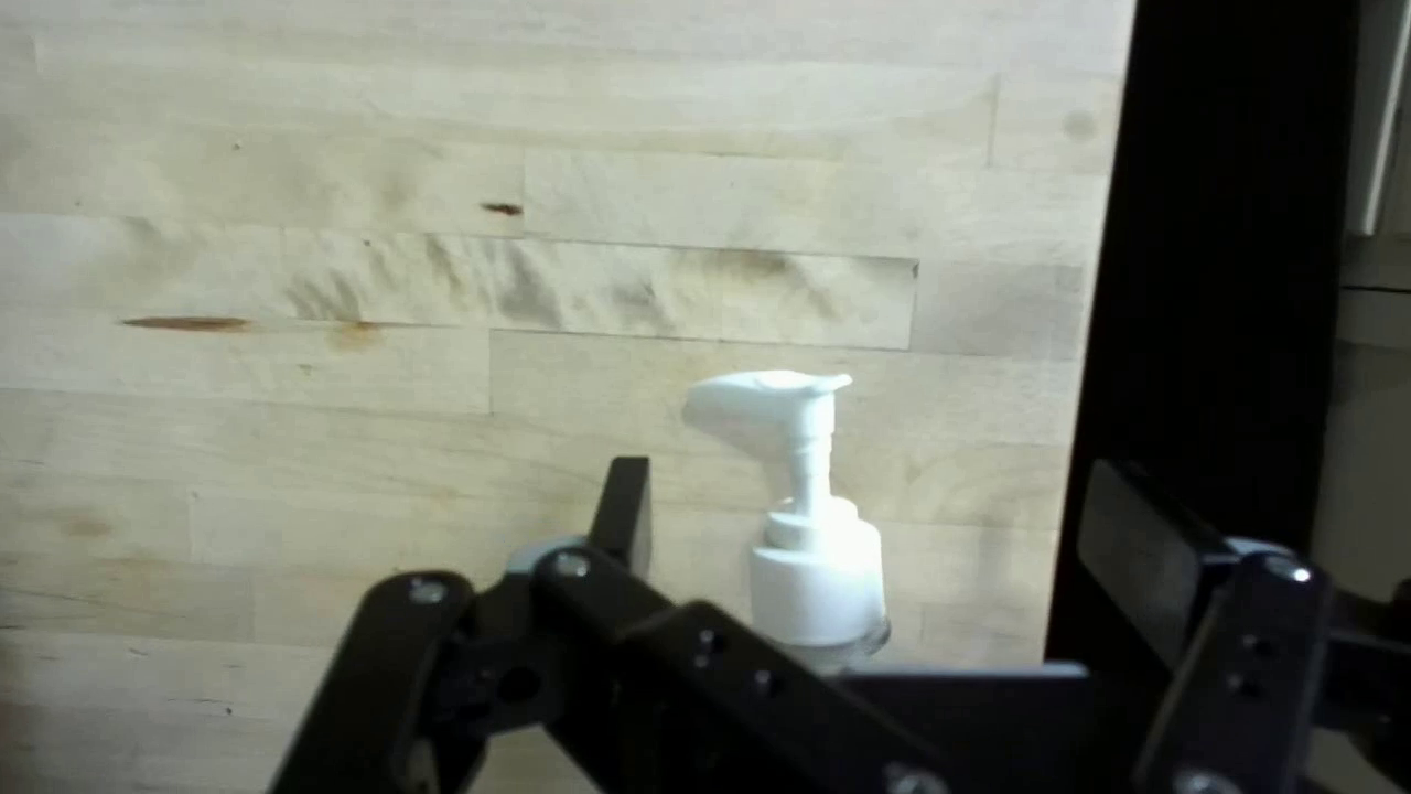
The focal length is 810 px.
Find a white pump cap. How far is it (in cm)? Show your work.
Pixel: (816, 560)
Endpoints: (763, 371), (811, 645)
Apparent size = √((811 − 763)² + (645 − 371)²) = 278 px
Physical size ≈ 6.8 cm
Distance from the camera = focal length × physical size ÷ apparent size = 810 × 6.8 ÷ 278 = 19.8 cm
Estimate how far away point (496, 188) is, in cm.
20.6
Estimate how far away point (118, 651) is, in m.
0.232
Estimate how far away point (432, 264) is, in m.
0.210
